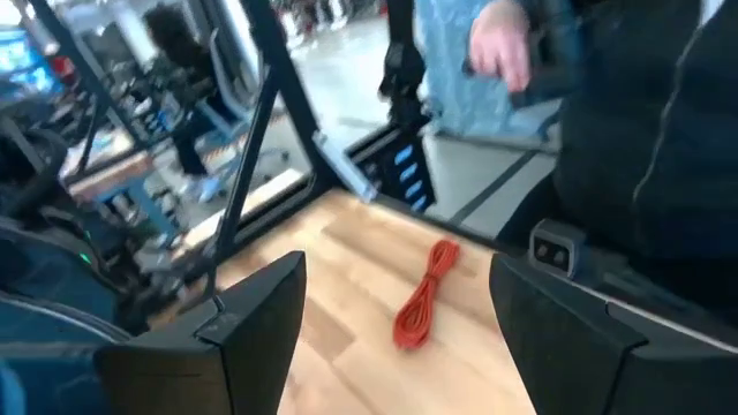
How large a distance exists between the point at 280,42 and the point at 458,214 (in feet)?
5.512

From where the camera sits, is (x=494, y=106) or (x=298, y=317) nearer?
(x=298, y=317)

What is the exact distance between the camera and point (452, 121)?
2.985m

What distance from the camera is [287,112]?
0.636 metres

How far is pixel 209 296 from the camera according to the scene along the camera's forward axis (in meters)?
0.556

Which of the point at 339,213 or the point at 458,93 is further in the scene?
the point at 458,93

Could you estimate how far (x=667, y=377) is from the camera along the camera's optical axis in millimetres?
52

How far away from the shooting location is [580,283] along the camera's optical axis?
378mm

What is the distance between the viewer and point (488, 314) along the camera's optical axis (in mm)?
385

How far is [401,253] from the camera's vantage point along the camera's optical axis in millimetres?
507

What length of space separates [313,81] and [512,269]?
4846mm

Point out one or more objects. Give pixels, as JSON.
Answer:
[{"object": "person", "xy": [600, 104]}, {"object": "red cable", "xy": [426, 293]}]

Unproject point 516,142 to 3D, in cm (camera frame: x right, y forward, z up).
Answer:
(102.4, 264.0, 48.6)

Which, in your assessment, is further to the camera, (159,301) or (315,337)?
(159,301)

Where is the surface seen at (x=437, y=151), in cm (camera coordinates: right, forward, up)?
(51.0, 288.6, 45.8)

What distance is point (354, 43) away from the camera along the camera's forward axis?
16.135 ft

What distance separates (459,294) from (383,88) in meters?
0.529

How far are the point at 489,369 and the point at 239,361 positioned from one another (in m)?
0.325
